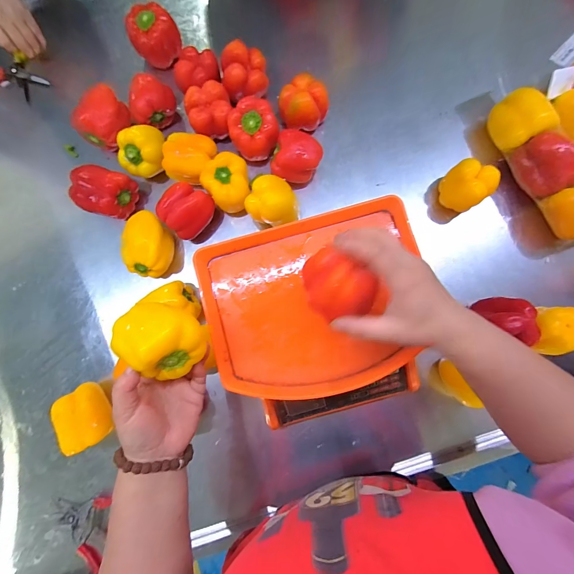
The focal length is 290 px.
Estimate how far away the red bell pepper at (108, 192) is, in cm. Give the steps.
Edges: (69, 178), (140, 196)
True span ≈ 12.2 cm
Span in the image = √((140 - 69)² + (196 - 178)²) = 73 px
Distance from the camera = focal length · true span / span in the image = 290 · 12.2 / 73 = 48.5 cm
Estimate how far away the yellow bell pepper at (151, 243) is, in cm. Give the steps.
Edges: (147, 210), (147, 276)
True span ≈ 11.0 cm
Span in the image = 276 - 210 = 66 px
Distance from the camera = focal length · true span / span in the image = 290 · 11.0 / 66 = 48.3 cm
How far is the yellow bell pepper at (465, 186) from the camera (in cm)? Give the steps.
Edges: (439, 204), (494, 166)
True span ≈ 10.8 cm
Span in the image = √((494 - 439)² + (204 - 166)²) = 67 px
Distance from the camera = focal length · true span / span in the image = 290 · 10.8 / 67 = 46.7 cm
